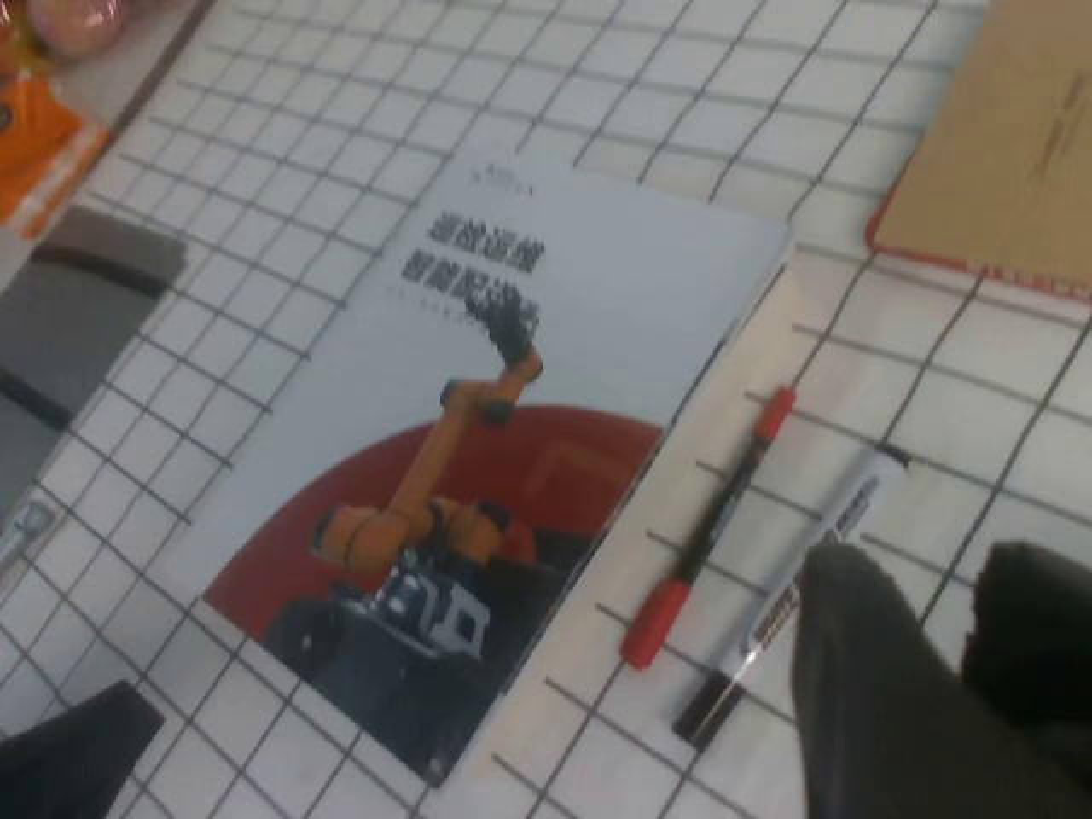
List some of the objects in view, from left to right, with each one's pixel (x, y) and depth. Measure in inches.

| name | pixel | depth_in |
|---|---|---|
| orange plastic package | [46, 145] | 33.3 |
| red black pen | [645, 637] | 16.9 |
| white black marker | [882, 470] | 16.1 |
| brown cardboard notebook | [1002, 176] | 17.0 |

